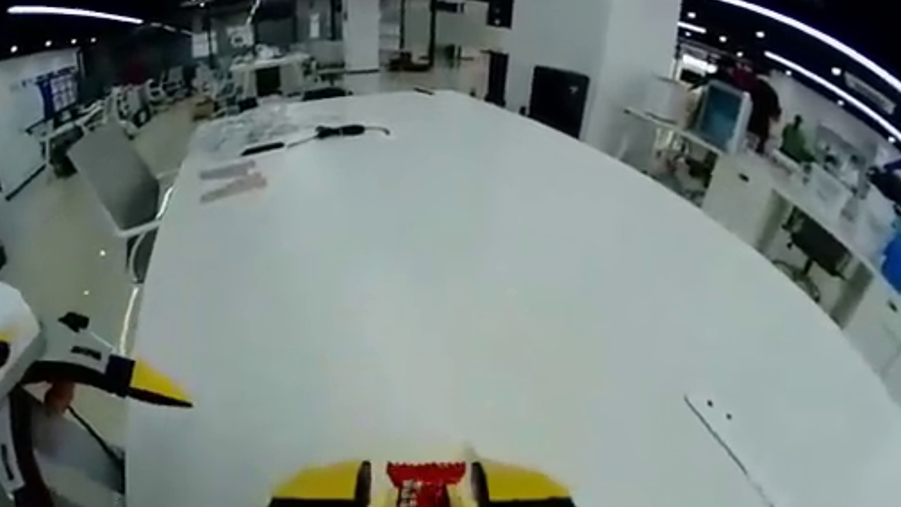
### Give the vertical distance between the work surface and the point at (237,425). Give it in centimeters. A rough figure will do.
0 cm

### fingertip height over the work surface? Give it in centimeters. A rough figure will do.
17 cm

